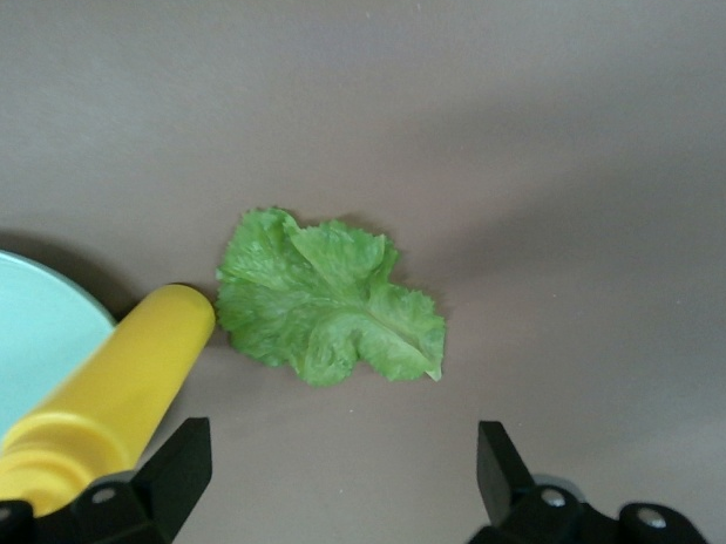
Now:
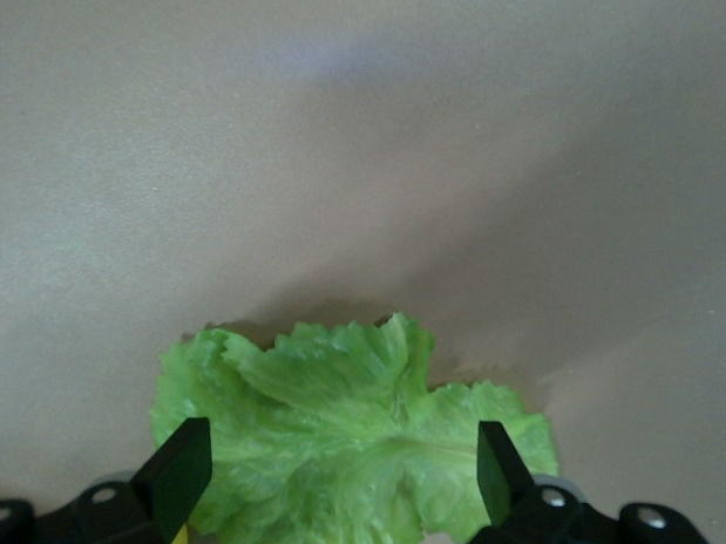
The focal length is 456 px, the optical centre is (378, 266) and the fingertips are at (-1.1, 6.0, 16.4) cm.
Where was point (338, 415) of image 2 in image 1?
[334, 280]
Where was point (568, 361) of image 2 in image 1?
[468, 297]
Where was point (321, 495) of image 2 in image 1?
[302, 329]
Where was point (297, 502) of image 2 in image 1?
[287, 328]
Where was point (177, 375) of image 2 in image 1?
[251, 228]
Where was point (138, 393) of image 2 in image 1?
[219, 232]
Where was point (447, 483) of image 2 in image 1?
[379, 340]
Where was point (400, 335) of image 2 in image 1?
[382, 247]
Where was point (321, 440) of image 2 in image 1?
[315, 295]
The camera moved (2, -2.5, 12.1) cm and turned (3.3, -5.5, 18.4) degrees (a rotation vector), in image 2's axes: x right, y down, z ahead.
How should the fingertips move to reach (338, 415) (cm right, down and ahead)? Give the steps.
In image 1: (334, 280)
Lens distortion: small
With the camera's turn undone = (334, 280) rotated by (-3.3, 5.5, -18.4) degrees = (388, 312)
Shift in y = 312 - 415 = -103 px
Pixels from centre = 312 - 266 = 46 px
Depth = (focal length * move down - pixels from centre * move ahead) / shift = (456 * (-2.5) - 46 * 12.1) / (-103) = (-1140 - 556.6) / (-103) = -1696.6 / (-103) = 16.5 cm
Right of the camera = (x - centre x) * depth / focal length = (338 - 378) * 16.5 / 456 = -1.4 cm
Down from the camera = (y - centre y) * depth / focal length = (415 - 266) * 16.5 / 456 = 5.4 cm
From the fingertips = (right, down, depth) - fingertips = (-1.4, 5.4, 16.5) - (-1.1, 6.0, 16.4) = (-0.3, -0.6, 0.1) cm
Would the fingertips close on that exact spot? yes
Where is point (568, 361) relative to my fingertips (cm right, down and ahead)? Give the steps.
In image 1: (468, 297)
Lens distortion: small
With the camera's turn undone = (468, 297) rotated by (-3.3, 5.5, -18.4) degrees = (524, 286)
Shift in y = 286 - 361 = -75 px
Pixels from centre = 286 - 266 = 20 px
Depth = (focal length * move down - pixels from centre * move ahead) / shift = (456 * (-2.5) - 20 * 12.1) / (-75) = (-1140 - 242) / (-75) = -1382 / (-75) = 18.4 cm
Right of the camera = (x - centre x) * depth / focal length = (568 - 378) * 18.4 / 456 = 7.7 cm
Down from the camera = (y - centre y) * depth / focal length = (361 - 266) * 18.4 / 456 = 3.8 cm
From the fingertips = (right, down, depth) - fingertips = (7.7, 3.8, 18.4) - (-1.1, 6.0, 16.4) = (8.8, -2.2, 2.0) cm
Would the fingertips close on that exact spot? no
